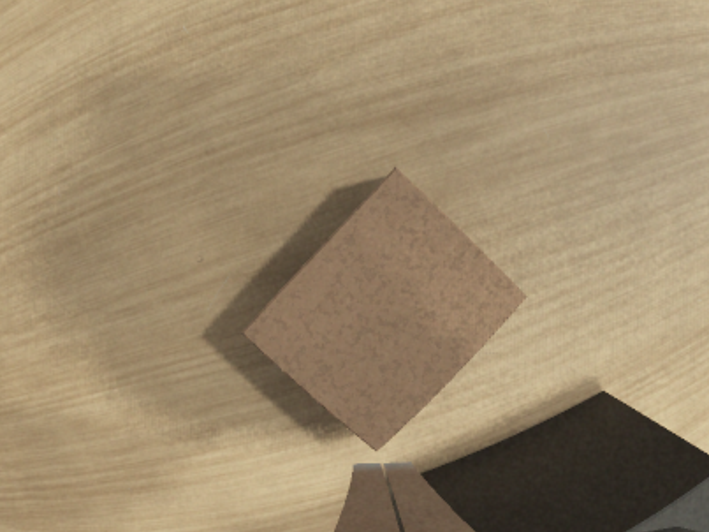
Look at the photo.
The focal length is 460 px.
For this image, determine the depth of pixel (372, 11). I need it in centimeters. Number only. 16.5
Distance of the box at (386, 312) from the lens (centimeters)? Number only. 15.2
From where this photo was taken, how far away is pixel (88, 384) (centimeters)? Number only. 17.3
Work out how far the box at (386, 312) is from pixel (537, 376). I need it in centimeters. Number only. 7.6
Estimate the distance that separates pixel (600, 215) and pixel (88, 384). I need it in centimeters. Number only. 23.0
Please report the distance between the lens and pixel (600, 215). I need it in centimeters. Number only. 17.3
